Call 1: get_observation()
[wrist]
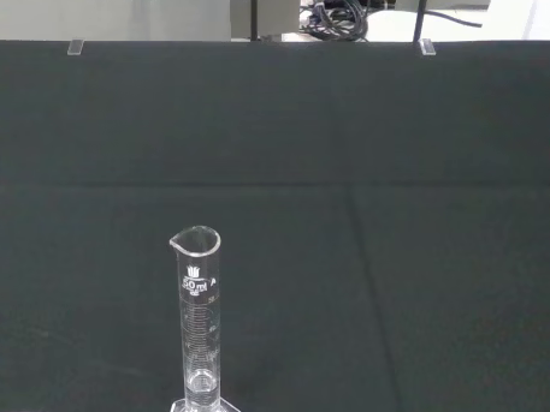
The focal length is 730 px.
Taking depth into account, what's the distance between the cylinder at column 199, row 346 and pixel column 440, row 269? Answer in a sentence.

The segment joining the cylinder at column 199, row 346 and pixel column 440, row 269 has a length of 0.306m.

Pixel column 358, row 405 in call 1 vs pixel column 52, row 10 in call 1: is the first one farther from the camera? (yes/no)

No.

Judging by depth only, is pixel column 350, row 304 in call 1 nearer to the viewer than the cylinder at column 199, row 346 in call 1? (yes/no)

No.

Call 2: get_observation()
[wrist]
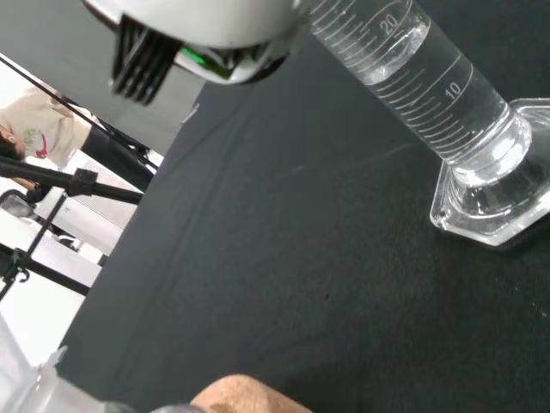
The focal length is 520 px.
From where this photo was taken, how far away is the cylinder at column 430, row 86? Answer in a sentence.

From the lens, the cylinder at column 430, row 86 is about 0.156m away.

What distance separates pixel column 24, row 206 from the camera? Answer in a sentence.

Seen from the camera, pixel column 24, row 206 lies at a depth of 2.773m.

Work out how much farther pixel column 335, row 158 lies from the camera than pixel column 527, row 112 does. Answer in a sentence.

In this image, pixel column 335, row 158 is behind pixel column 527, row 112 by roughly 0.115m.

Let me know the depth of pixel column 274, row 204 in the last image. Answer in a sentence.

The camera is separated from pixel column 274, row 204 in the last image by 0.329m.

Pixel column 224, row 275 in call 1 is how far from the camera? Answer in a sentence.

Looking through the camera, pixel column 224, row 275 in call 1 is about 0.692m away.

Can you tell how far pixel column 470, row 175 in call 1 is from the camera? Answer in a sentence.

In camera coordinates, pixel column 470, row 175 in call 1 has a depth of 0.836m.

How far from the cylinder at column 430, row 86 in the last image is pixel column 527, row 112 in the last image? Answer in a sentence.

The segment joining pixel column 527, row 112 in the last image and the cylinder at column 430, row 86 in the last image has a length of 0.050m.

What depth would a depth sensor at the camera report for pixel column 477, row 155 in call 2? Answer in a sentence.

From the look of it, pixel column 477, row 155 in call 2 is 0.170m from the camera.

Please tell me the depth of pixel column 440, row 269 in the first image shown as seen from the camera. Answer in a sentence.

In camera coordinates, pixel column 440, row 269 in the first image shown has a depth of 0.714m.

